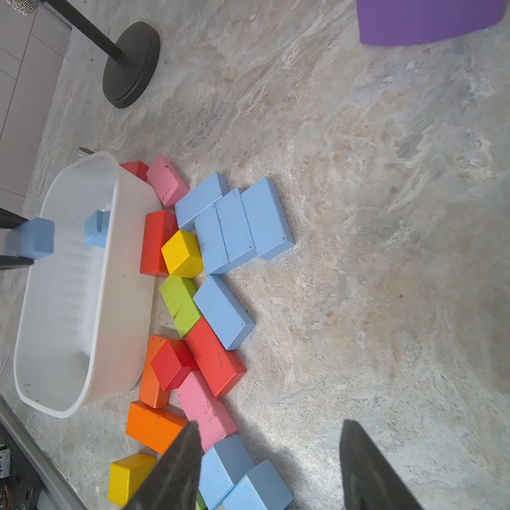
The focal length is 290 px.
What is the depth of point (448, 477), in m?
0.163
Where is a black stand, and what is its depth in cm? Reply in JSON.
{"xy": [134, 52], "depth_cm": 40.5}
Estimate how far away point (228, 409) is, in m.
0.249
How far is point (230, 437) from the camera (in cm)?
23.1
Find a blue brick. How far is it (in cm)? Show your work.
Location: (213, 188)
Edge pixels: (177, 224), (222, 175)
Apparent size = sqrt((222 - 177)**2 + (224 - 175)**2) = 67 px
True size ~ 6.7 cm
Depth = focal length * true size / apparent size = 290 * 6.7 / 67 = 29.0 cm
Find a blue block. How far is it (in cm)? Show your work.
Location: (221, 309)
Edge pixels: (202, 284), (243, 340)
Apparent size = sqrt((243 - 202)**2 + (340 - 284)**2) = 69 px
True size ~ 6.4 cm
Depth = focal length * true size / apparent size = 290 * 6.4 / 69 = 26.9 cm
